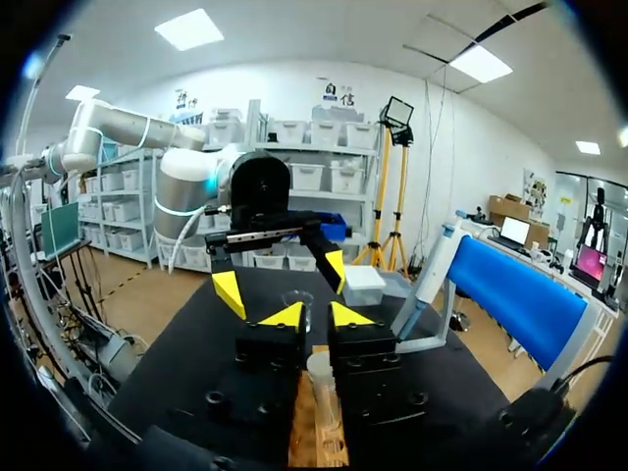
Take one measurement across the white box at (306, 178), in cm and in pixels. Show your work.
True size ≈ 22.8 cm
Endpoints: (306, 190), (307, 164)
Size in the image = √((307 − 306)² + (190 − 164)²) = 26 px
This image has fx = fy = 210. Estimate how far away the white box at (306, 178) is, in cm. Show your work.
Depth = focal length × true size ÷ size in the image = 210 × 22.8 ÷ 26 = 184.2 cm
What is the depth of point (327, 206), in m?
2.40
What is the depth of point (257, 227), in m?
0.22
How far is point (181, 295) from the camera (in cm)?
157.6
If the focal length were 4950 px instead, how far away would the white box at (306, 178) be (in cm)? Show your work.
Depth = focal length × true size ÷ size in the image = 4950 × 22.8 ÷ 26 = 4340.8 cm
